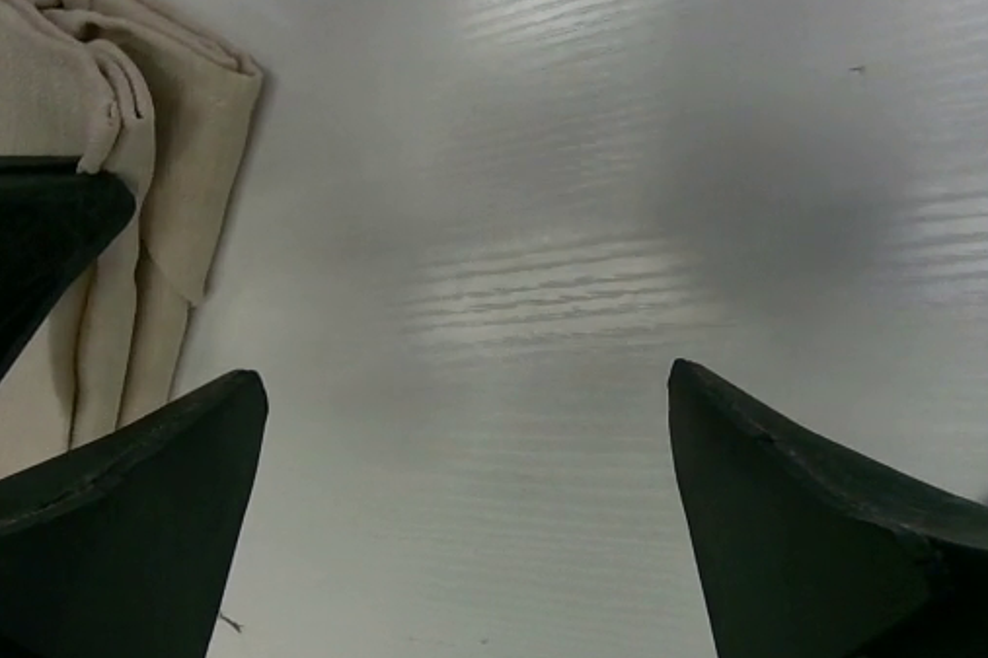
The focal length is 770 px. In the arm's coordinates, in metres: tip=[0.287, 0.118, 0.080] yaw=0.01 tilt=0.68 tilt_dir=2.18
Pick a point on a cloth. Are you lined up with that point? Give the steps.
Cloth: at (82, 69)
Where the gripper would land if lowered straight down: (562, 292)
Gap right in the picture ≈ -0.112 m
Gap up in the picture ≈ 0.057 m
Picture right, in the arm's axes = (cos(yaw), sin(yaw)) = (cos(0.01), sin(0.01)) = (1.000, 0.010)
Picture up, in the arm's axes = (-sin(yaw), cos(yaw)) = (-0.010, 1.000)
Move = gap right * picture right + gap up * picture up = -0.112 * (1.000, 0.010) + 0.057 * (-0.010, 1.000) = (-0.113, 0.056) m
Target = tip + move = (0.287, 0.118) + (-0.113, 0.056) = (0.174, 0.174) m
Length of the move = sqrt((-0.113)^2 + 0.056^2) = 0.126 m
Lined up (within 0.02 m)? 0.126 >= 0.02, so no
